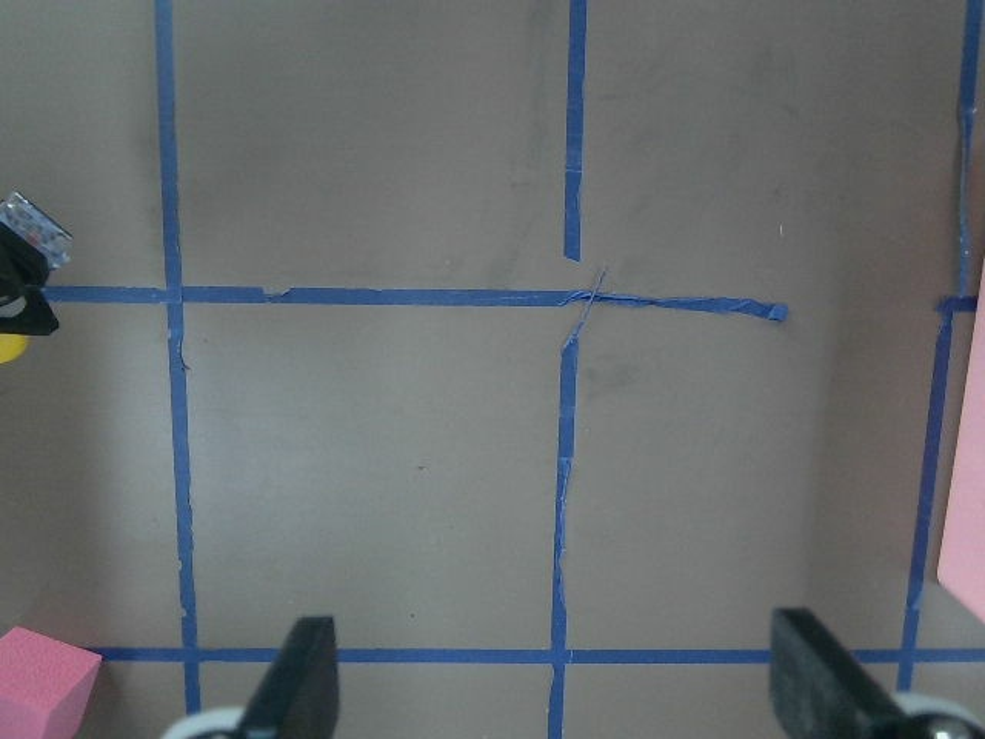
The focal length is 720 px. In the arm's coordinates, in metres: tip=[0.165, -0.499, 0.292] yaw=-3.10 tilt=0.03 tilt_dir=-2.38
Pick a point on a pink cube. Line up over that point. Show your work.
Pink cube: at (46, 673)
Going straight down, the gripper lands at: (507, 425)
Error right in the picture ~ -0.287 m
Error up in the picture ~ -0.142 m
Picture right, in the arm's axes = (cos(yaw), sin(yaw)) = (cos(-3.10), sin(-3.10)) = (-0.999, -0.042)
Picture up, in the arm's axes = (-sin(yaw), cos(yaw)) = (0.042, -0.999)
Move = error right * picture right + error up * picture up = -0.287 * (-0.999, -0.042) + (-0.142) * (0.042, -0.999) = (0.281, 0.154) m
Goal = tip + move = (0.165, -0.499) + (0.281, 0.154) = (0.446, -0.345) m
Length of the move = sqrt(0.281**2 + 0.154**2) = 0.320 m
Lined up before the move (within 0.02 m)? 0.320 >= 0.02, so no
